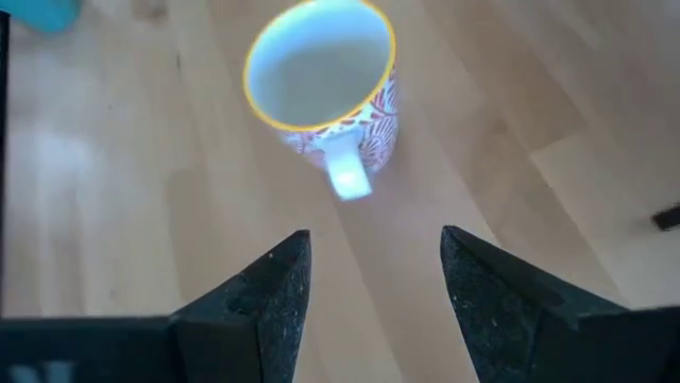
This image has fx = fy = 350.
Q1. Estimate the left/right move needed to align the gripper with the handle near <345, 170>.
A1. Maybe 0.7cm left.

Q2. Along the gripper frame's vertical axis, how far is the handle near <345, 170> from where the gripper points?
A2. Looks like 0.5cm up.

Q3. How far is the handle near <345, 170> in front of your fingers, counting only the gripper's forward direction?
A3. Roughly 6.7cm.

